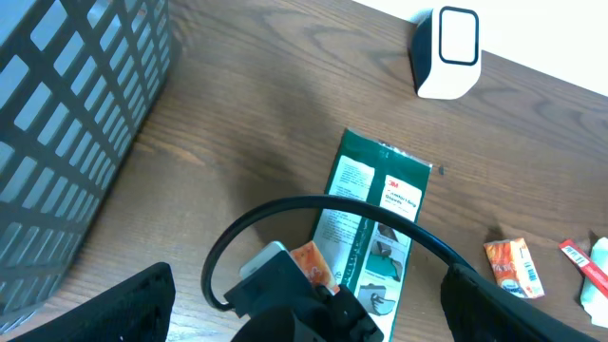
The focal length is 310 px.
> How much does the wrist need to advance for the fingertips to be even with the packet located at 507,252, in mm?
252 mm
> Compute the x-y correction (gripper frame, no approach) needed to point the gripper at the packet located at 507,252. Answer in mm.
Right 270 mm / down 206 mm
